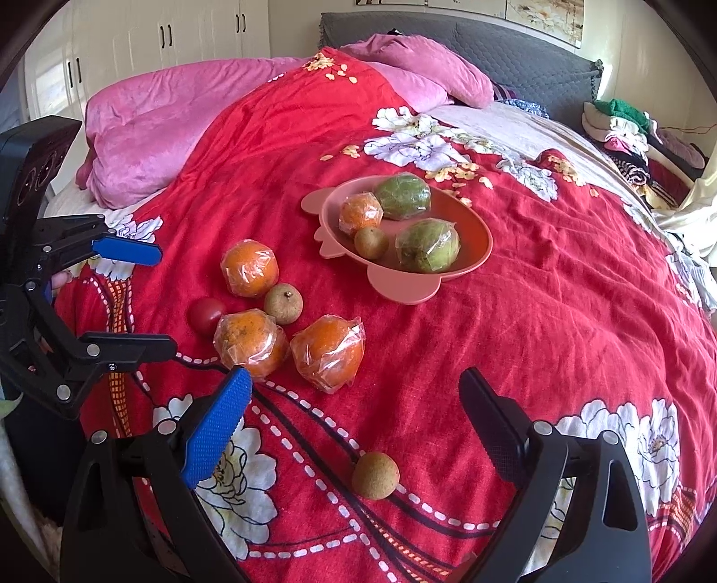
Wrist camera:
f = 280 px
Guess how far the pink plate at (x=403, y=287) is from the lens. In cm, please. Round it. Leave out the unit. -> 17
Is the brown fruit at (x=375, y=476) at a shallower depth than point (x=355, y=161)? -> Yes.
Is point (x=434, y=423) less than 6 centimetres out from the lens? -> No.
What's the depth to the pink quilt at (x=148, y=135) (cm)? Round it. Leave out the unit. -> 29
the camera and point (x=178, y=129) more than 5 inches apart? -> Yes.
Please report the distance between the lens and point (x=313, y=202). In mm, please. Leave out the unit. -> 242
